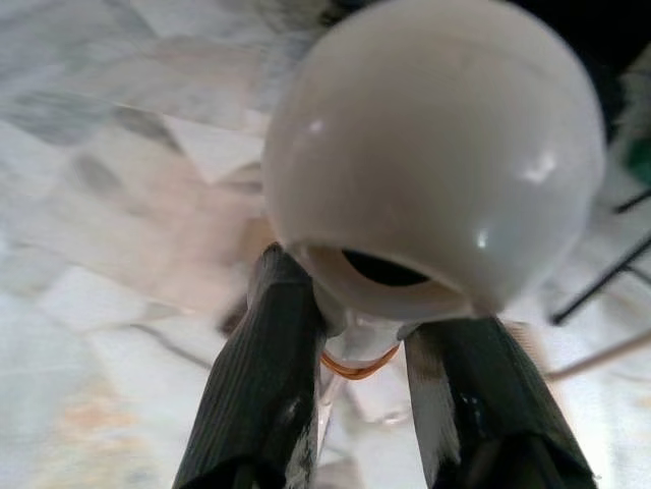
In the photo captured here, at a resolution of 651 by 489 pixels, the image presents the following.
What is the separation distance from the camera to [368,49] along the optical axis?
7.0 centimetres

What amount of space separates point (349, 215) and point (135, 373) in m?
0.834

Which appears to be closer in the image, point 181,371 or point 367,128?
point 367,128

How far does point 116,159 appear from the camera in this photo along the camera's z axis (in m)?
0.940

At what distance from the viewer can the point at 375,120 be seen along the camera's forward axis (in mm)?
68

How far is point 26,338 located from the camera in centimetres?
79.0

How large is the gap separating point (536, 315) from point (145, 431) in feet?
2.692

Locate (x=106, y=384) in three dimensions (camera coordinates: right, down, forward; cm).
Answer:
(-41.7, 26.3, 77.3)

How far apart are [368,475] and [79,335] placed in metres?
0.602

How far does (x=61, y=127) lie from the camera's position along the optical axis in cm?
96.6

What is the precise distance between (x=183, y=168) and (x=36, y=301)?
39.9 cm

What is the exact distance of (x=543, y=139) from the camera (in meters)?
0.069

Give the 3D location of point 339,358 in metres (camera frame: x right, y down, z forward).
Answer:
(0.003, 0.027, 0.098)

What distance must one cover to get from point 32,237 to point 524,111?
101.2 centimetres

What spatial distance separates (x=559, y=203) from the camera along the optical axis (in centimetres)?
7.5

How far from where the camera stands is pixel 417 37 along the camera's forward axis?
68mm

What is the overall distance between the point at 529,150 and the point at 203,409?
68mm

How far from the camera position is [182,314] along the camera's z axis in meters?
0.811

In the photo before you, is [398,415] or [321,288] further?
[398,415]

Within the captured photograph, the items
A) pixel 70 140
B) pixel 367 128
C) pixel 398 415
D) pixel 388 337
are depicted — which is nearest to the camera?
pixel 367 128

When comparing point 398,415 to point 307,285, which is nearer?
point 307,285

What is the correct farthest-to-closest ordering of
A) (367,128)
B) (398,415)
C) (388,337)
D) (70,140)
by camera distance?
1. (70,140)
2. (398,415)
3. (388,337)
4. (367,128)

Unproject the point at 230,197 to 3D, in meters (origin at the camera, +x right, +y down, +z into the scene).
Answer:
(-0.219, -0.105, 0.927)
